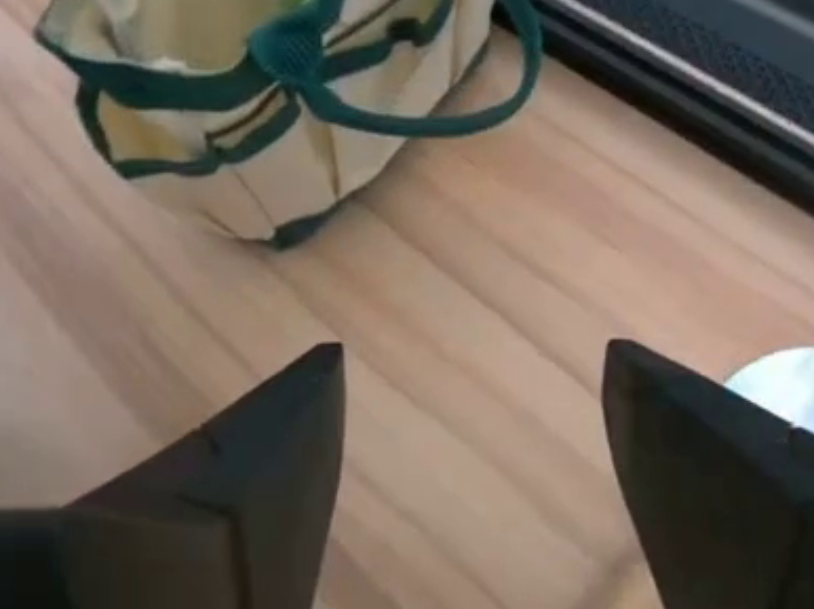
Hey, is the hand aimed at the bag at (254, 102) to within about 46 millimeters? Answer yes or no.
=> No
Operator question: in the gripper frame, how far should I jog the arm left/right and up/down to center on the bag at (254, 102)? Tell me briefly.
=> It's 64 millimeters left and 23 millimeters up.
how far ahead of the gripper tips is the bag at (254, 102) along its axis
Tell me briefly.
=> 135 millimeters.
